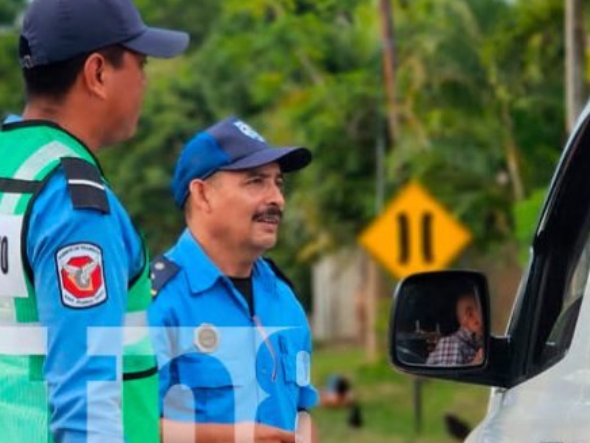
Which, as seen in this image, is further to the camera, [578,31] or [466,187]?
[466,187]

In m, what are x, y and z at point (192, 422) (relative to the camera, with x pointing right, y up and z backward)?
(-0.24, -0.47, -4.26)

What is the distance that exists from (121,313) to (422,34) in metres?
22.5

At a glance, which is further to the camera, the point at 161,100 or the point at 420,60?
the point at 161,100

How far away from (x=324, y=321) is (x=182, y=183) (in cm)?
4337

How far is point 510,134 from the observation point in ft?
72.7

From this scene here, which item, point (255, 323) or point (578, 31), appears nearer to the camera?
point (255, 323)

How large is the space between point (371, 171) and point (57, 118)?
84.5ft

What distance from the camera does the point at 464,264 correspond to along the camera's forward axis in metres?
26.3

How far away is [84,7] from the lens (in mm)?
3304

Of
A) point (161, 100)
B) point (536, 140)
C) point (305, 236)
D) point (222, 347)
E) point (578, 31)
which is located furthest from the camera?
point (161, 100)

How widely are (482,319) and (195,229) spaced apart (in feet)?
3.71

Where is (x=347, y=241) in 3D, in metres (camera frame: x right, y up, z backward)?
(0.88, -0.34, -30.50)

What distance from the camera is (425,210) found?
1812 centimetres

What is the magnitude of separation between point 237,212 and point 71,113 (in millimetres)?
1278

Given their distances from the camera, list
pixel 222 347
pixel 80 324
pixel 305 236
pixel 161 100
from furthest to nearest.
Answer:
pixel 161 100 → pixel 305 236 → pixel 222 347 → pixel 80 324

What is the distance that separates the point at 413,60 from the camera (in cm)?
2461

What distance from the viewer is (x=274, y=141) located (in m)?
29.4

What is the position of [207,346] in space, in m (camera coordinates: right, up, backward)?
(-0.21, -0.30, -4.34)

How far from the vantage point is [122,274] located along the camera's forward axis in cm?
311

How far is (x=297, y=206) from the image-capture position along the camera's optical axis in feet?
99.5

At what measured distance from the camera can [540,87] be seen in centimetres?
2183

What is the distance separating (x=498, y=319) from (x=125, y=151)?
2122 centimetres
